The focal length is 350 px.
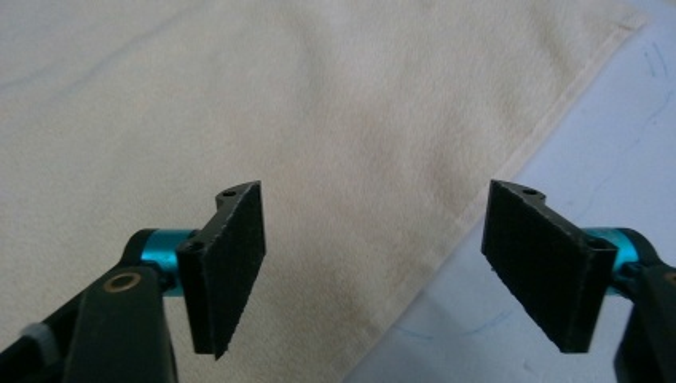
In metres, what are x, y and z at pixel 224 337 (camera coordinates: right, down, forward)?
(-0.024, 0.030, 0.072)

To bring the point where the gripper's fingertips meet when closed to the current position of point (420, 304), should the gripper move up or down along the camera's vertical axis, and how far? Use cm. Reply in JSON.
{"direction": "down", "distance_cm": 3.2}

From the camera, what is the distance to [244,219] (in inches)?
3.52

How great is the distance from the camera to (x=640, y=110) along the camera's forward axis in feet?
0.48

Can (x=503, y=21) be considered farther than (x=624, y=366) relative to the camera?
Yes

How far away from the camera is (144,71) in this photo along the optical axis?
0.17 meters

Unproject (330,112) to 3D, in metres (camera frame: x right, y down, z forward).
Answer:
(-0.003, -0.035, 0.154)

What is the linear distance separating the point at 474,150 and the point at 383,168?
1.50 inches

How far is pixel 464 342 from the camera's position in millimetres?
113

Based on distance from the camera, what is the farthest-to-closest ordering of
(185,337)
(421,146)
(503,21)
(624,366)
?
(503,21)
(421,146)
(185,337)
(624,366)

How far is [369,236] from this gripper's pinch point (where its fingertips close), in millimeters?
21

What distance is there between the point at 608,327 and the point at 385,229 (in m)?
0.08

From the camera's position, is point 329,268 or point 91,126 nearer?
point 329,268

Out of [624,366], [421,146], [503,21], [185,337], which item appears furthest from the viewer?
[503,21]

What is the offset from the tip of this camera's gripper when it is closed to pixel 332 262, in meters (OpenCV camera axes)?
(-0.011, 0.020, 0.014)

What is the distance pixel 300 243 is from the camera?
13.0 cm

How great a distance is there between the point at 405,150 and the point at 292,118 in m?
0.05

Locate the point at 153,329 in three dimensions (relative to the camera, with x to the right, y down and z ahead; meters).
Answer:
(-0.028, 0.021, 0.052)

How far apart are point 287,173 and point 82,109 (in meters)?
0.11

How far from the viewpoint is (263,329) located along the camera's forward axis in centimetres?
11.8

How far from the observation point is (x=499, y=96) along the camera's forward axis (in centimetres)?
15.2

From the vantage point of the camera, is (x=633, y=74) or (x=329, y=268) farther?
(x=633, y=74)

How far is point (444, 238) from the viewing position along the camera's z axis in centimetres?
12.8

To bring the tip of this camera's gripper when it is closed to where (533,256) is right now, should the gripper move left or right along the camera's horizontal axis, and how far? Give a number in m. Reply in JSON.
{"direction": "right", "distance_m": 0.036}

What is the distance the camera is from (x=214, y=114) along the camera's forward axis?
0.16 m

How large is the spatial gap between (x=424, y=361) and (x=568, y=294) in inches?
2.30

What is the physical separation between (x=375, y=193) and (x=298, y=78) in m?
0.07
